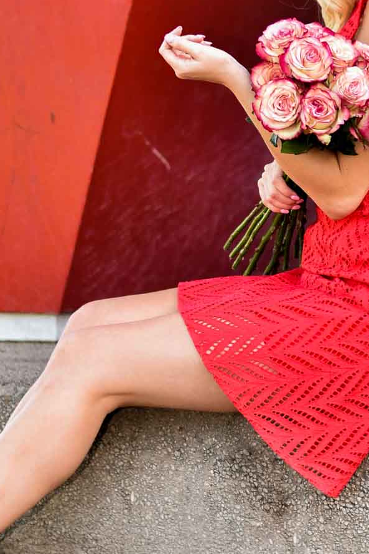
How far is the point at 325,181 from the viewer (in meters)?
2.78

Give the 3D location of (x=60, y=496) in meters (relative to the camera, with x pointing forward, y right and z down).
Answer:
(3.30, -0.29, 0.51)

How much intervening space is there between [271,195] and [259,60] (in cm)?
87

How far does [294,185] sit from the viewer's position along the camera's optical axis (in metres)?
3.31

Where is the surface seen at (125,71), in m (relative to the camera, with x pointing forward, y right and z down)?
(3.67, -0.16, -0.55)

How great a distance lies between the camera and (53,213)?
3859mm

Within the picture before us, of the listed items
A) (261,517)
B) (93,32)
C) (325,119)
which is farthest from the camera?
(93,32)

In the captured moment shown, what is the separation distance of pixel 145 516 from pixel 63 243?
0.95 meters

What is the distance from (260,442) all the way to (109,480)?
397 mm

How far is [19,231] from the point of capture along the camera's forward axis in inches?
155

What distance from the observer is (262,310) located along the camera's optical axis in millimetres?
2875

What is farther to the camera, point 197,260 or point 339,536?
point 197,260

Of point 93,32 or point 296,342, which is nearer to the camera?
point 296,342

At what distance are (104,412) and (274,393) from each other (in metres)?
0.37

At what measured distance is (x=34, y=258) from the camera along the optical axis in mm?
3941

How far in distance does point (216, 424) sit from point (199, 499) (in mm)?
174

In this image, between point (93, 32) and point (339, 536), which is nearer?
point (339, 536)

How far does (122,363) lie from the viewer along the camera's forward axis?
2.91m

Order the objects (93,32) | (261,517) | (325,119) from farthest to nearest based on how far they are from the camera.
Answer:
(93,32)
(261,517)
(325,119)

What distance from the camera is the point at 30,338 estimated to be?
4.08 metres

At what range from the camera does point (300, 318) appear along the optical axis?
2839 mm

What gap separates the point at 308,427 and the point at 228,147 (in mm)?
1434

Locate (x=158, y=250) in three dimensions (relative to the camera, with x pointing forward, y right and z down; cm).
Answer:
(406, -7, -8)
